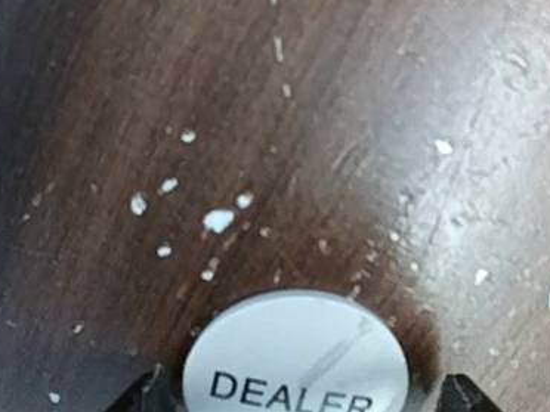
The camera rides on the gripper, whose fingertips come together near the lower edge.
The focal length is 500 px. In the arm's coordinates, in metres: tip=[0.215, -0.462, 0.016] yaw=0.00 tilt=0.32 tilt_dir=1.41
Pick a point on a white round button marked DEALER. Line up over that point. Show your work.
White round button marked DEALER: pixel (296, 381)
Spot straight below the gripper: (301, 390)
Error right in the picture ~ -0.001 m
Error up in the picture ~ 0.002 m
Picture right, in the arm's axes = (cos(yaw), sin(yaw)) = (cos(0.00), sin(0.00)) = (1.000, 0.000)
Picture up, in the arm's axes = (-sin(yaw), cos(yaw)) = (0.000, 1.000)
Move = error right * picture right + error up * picture up = -0.001 * (1.000, 0.000) + 0.002 * (0.000, 1.000) = (-0.001, 0.002) m
Target = tip + move = (0.215, -0.462) + (-0.001, 0.002) = (0.214, -0.460) m
Distance to move = sqrt((-0.001)**2 + 0.002**2) = 0.002 m
Lined up to begin with (within 0.02 m)? 0.002 < 0.02, so yes
